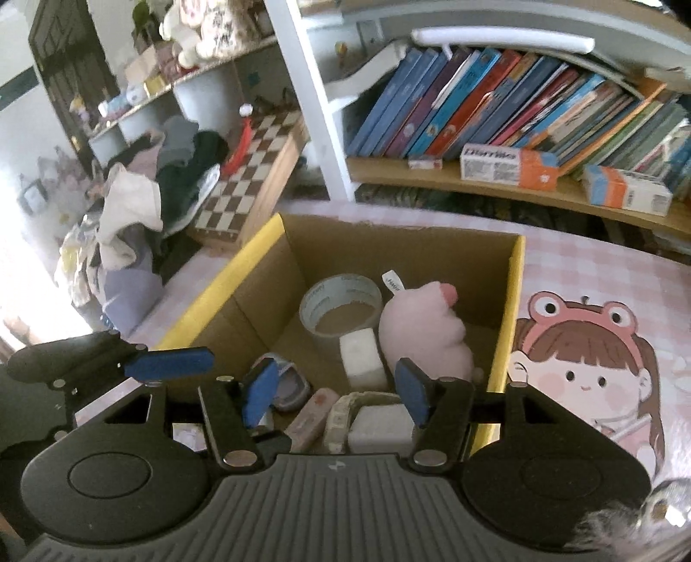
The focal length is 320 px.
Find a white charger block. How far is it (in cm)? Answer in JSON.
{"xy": [363, 365], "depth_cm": 24.6}
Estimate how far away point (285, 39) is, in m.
0.36
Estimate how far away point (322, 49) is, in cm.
43.4
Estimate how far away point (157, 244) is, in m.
0.51
